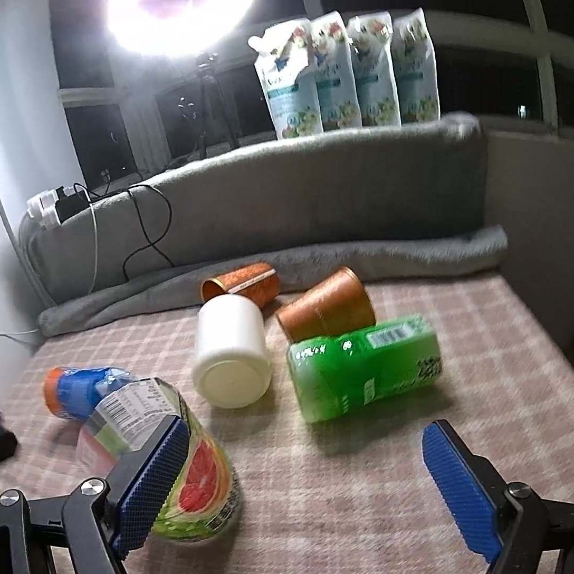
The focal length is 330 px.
Listing the green bottle @ <341, 374> and the white cup by position from left to right, someone accidentally reversed the order. Which ended up last, the white cup or the green bottle @ <341, 374>?
=> the white cup
Sweeping a sheet leftward across the whole view, which ends up covered last: the green bottle @ <341, 374> or the white cup?
=> the white cup
